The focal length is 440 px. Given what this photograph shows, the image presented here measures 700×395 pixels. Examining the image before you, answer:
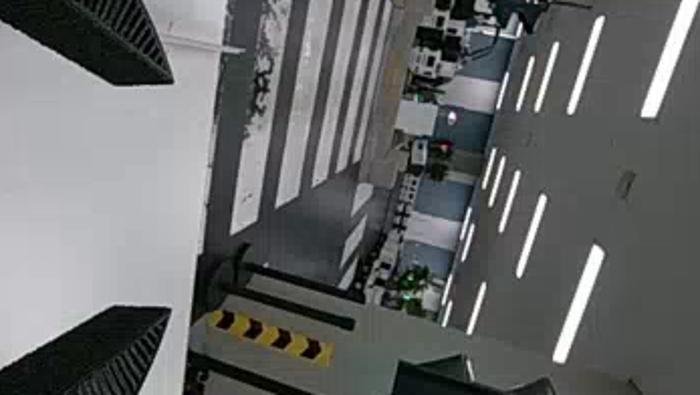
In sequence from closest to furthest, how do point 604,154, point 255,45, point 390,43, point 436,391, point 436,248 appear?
point 436,391 < point 255,45 < point 604,154 < point 390,43 < point 436,248

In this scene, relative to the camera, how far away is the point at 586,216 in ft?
14.94

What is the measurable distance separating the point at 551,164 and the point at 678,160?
3.32 metres

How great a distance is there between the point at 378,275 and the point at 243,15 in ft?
28.18

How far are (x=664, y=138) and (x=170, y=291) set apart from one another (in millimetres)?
3827

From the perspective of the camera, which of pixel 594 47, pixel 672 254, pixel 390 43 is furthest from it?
pixel 390 43

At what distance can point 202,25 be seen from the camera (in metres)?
0.63

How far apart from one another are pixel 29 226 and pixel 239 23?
2.01 metres

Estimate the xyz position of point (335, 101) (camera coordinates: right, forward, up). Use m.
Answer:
(-0.147, 4.362, 0.956)

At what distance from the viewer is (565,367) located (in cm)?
297.5

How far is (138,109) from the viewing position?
528 millimetres

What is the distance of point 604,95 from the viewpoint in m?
4.93

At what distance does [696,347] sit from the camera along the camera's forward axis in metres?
2.46

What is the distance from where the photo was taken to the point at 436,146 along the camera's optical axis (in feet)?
43.77

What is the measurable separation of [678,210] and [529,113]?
6212mm

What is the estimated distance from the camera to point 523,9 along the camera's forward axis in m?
5.83

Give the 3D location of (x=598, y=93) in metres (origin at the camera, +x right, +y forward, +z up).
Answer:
(2.843, 5.144, 1.196)

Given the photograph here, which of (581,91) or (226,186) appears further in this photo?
(581,91)

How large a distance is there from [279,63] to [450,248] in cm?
1174.8

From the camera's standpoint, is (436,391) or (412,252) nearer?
(436,391)

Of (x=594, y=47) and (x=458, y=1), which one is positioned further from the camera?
(x=458, y=1)

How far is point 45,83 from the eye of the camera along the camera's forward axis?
1.303ft

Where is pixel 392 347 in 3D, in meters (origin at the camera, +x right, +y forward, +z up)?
(0.263, 2.776, -0.949)
